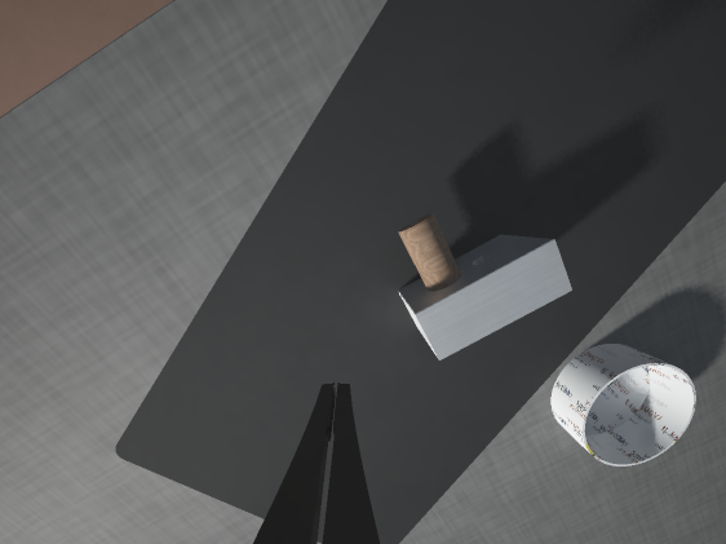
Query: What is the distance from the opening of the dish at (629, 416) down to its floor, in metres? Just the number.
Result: 0.03
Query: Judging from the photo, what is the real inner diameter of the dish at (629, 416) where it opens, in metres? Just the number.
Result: 0.09
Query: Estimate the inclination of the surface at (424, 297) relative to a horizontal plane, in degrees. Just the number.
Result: 90
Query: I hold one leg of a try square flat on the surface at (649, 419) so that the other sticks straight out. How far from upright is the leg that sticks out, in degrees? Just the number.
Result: 89
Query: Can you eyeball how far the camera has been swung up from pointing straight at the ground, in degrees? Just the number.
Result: 10
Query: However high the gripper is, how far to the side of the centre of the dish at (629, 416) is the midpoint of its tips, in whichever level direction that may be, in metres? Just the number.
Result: 0.24
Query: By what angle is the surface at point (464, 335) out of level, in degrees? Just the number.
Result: 0
